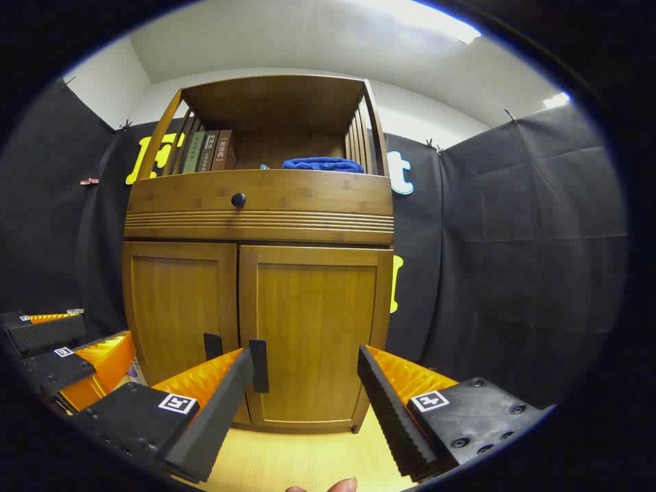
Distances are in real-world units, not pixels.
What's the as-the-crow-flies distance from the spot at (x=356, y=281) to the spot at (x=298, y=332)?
approx. 14.5 centimeters
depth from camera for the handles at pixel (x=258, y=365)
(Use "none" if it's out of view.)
approx. 33.0 centimeters
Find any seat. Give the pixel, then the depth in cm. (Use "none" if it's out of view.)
none
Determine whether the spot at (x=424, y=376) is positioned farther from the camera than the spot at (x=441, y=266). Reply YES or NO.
NO
